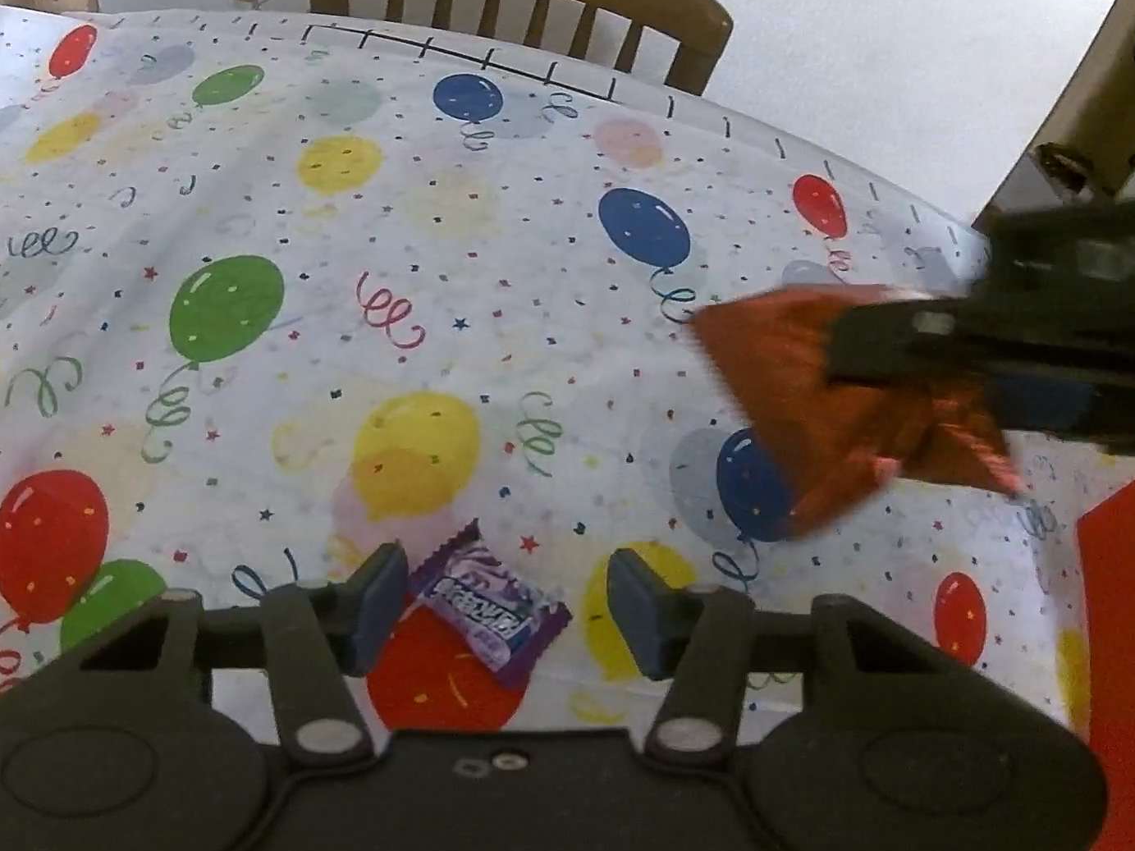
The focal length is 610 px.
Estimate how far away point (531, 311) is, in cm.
22.5
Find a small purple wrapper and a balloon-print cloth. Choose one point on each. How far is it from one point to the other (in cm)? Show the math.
Small purple wrapper: at (508, 619), depth ≈ 15.6 cm
Balloon-print cloth: at (226, 304), depth ≈ 20.3 cm
Difference in the image plane ≈ 14.0 cm
Depth difference = 20.3 − 15.6 = 4.7 cm
Straight-line distance = √(difference in the image plane² + depth difference²) = √(14.0² + 4.7²) = 14.8 cm
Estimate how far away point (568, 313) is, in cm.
22.8
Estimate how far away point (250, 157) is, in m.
0.249
